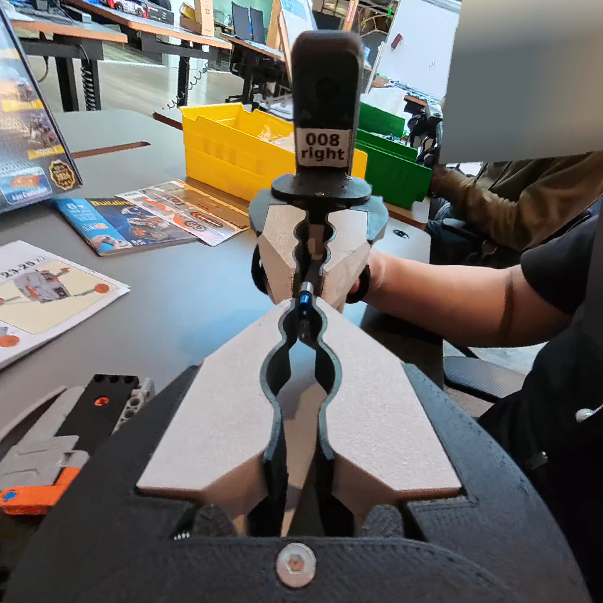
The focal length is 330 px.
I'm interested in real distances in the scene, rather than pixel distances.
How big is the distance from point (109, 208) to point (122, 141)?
289 mm

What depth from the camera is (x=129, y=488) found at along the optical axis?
0.062m

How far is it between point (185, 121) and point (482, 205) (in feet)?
2.609

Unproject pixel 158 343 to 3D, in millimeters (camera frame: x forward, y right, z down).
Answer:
(296, -127, 40)

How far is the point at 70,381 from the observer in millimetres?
245

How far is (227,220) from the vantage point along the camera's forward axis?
52.1cm

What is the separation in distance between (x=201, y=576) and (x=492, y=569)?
45mm

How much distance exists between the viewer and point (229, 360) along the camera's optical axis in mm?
97

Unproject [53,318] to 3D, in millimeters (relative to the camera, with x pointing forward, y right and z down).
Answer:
(284, -209, 17)

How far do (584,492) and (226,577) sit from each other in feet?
0.956

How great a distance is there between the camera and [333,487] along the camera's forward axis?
69 millimetres

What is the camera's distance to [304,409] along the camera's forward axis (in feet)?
0.923

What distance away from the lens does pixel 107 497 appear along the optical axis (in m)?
0.061

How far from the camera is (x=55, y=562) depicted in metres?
0.051

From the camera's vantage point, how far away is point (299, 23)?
4.240 feet

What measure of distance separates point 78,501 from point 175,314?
0.285m

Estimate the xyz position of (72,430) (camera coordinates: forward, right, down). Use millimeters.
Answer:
(159, -112, 64)

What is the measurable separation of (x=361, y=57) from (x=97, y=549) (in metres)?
0.253
